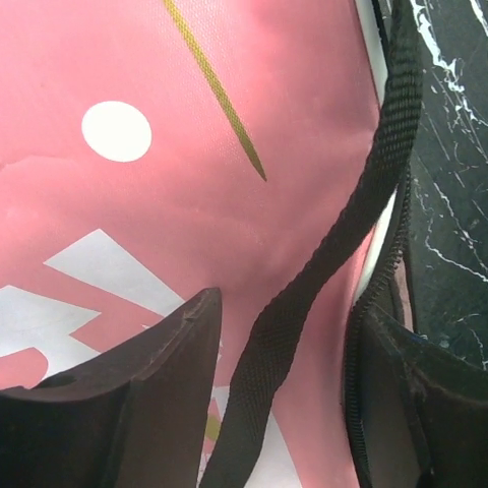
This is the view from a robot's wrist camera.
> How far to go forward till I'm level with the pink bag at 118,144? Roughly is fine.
Still 4 cm.
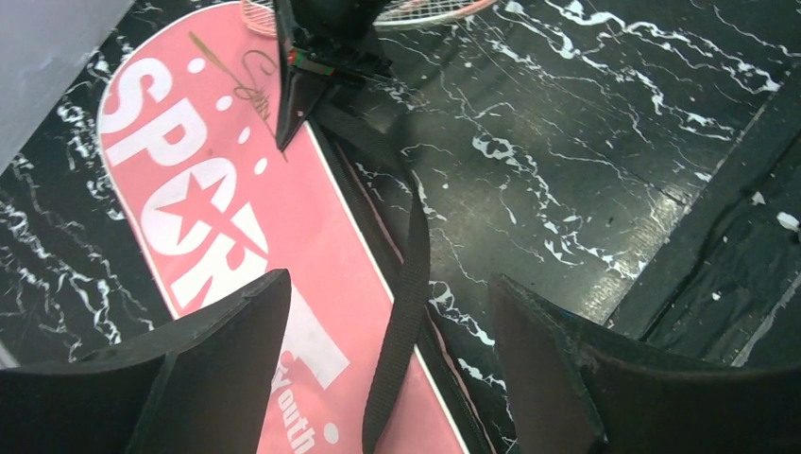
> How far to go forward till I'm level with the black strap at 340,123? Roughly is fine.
Still 17 cm.
